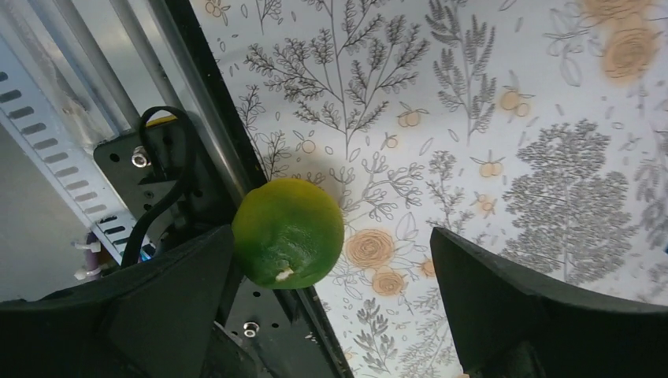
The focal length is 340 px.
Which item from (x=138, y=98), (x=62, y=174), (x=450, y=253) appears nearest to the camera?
(x=450, y=253)

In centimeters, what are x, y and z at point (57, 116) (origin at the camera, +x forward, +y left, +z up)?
(21.4, 17.8, 4.9)

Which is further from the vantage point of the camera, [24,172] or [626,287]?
[626,287]

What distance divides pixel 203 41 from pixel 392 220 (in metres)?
0.172

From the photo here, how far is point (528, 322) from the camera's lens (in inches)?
2.92

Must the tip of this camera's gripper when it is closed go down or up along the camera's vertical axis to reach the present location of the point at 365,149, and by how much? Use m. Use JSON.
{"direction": "up", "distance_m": 0.048}

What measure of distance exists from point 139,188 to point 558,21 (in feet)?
0.929

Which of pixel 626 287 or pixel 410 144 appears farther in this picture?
pixel 626 287

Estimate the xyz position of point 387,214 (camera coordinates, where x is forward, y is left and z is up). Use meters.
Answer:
(0.251, -0.039, -0.016)

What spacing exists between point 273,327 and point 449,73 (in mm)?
252

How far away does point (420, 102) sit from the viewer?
210mm

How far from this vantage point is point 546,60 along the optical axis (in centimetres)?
19.7

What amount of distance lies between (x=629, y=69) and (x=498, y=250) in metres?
0.144

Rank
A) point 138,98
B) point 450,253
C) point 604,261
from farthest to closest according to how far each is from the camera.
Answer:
1. point 604,261
2. point 138,98
3. point 450,253

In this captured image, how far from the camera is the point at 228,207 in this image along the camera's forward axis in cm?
24.6

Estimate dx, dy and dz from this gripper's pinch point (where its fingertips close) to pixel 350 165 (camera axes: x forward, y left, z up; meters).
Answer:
(0.082, -0.013, 0.037)

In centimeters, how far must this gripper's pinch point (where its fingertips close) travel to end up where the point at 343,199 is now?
9.7

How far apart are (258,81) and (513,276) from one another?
0.174 m

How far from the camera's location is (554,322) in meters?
0.066

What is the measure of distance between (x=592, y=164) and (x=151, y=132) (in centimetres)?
29.6

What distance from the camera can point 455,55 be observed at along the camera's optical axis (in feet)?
0.644

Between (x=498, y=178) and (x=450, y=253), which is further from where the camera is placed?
(x=498, y=178)

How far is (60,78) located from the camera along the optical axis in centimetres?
20.1

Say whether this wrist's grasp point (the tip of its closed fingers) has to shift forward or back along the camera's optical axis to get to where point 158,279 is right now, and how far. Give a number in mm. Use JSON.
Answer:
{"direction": "back", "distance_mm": 62}

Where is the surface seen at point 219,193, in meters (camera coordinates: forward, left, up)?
(0.239, 0.082, 0.000)

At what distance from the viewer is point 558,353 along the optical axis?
0.212 feet

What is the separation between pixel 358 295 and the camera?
29.2cm
